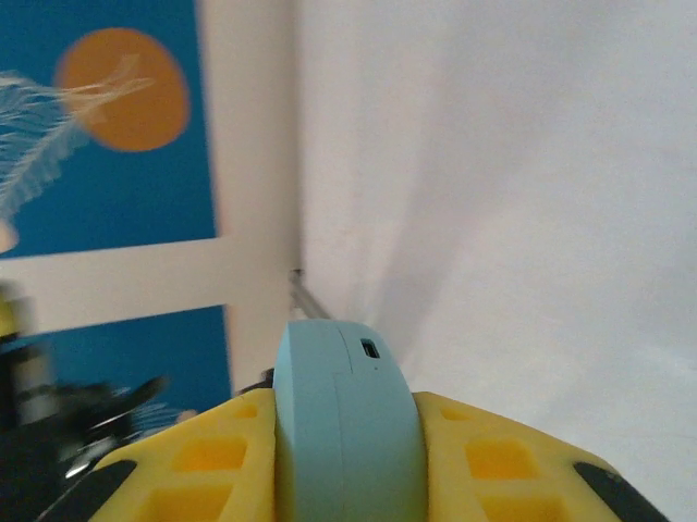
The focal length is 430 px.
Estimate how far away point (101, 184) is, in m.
0.618
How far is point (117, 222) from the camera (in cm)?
64.3
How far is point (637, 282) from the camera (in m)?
0.213
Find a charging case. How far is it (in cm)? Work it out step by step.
Position in the image: (347, 424)
Edges: (278, 423), (418, 418)
Apparent span = √((418 − 278)² + (423 − 418)²) = 140 px
True span ≈ 2.5 cm
Distance from the camera = focal length × true span ÷ apparent span = 430 × 2.5 ÷ 140 = 7.7 cm
